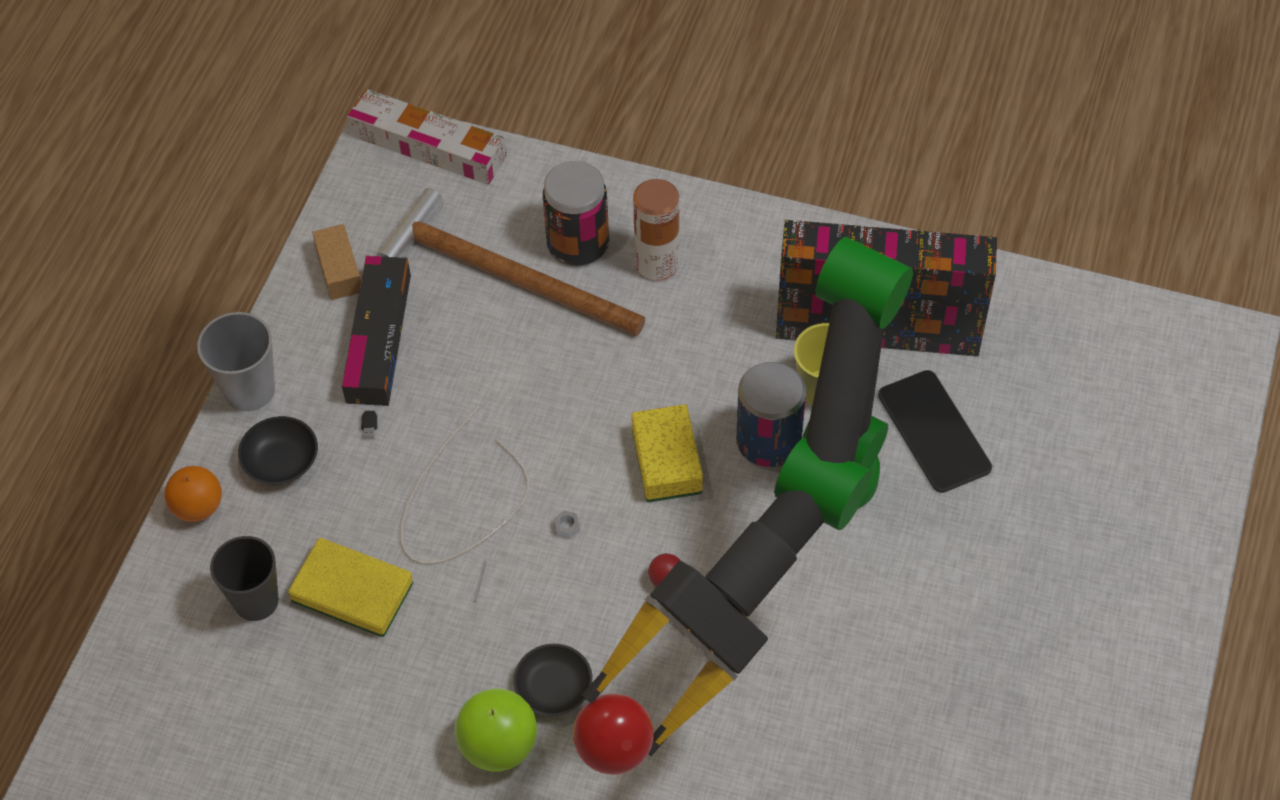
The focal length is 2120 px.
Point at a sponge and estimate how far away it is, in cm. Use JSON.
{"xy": [667, 453], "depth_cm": 233.7}
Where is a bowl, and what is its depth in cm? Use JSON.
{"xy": [277, 450], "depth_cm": 238.8}
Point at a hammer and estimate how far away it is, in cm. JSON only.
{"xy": [501, 265], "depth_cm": 249.7}
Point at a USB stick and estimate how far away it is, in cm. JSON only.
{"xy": [369, 424], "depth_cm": 239.9}
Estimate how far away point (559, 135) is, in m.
3.612
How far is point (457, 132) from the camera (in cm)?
258.8
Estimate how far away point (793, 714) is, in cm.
220.8
